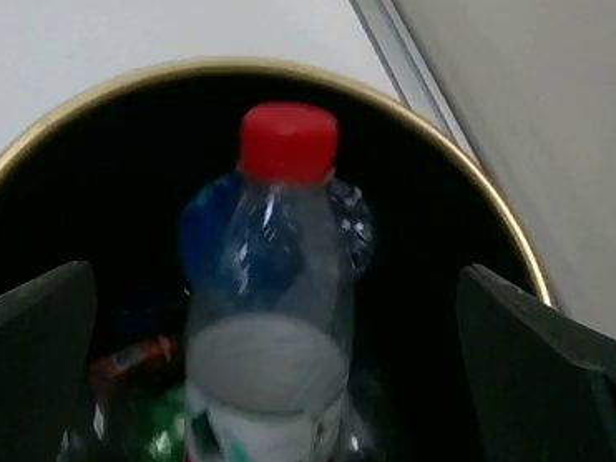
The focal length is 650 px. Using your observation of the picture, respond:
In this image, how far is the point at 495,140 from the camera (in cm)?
59.5

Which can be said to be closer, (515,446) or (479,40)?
(515,446)

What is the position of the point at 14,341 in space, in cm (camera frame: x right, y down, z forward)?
(-4.9, 1.8, 10.8)

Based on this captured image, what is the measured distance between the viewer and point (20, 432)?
0.367ft

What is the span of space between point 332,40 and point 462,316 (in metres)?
0.535

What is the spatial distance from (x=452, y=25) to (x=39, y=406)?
1.873ft

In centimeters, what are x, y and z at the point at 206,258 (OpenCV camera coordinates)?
(-4.6, 1.2, 29.7)

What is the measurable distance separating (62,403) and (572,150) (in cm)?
46.5

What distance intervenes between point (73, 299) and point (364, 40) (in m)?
0.561

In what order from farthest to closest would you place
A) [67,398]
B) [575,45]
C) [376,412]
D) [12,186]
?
[575,45] → [376,412] → [12,186] → [67,398]

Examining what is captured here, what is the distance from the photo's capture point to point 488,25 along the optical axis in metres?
0.563

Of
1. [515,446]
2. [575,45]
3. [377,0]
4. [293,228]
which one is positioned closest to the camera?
[515,446]

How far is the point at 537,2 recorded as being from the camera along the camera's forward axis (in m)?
0.501

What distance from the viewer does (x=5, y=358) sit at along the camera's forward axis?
0.106 m

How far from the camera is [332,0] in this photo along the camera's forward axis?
0.663m

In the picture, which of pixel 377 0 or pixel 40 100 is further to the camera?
pixel 377 0

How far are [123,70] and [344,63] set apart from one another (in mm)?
209

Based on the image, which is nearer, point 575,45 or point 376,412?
point 376,412

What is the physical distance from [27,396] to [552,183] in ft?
1.638

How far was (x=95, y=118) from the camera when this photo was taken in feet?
0.839

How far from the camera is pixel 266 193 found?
28.0 cm

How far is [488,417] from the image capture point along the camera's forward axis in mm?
127

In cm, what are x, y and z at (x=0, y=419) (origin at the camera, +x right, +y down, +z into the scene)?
(-4.9, 3.0, 10.4)
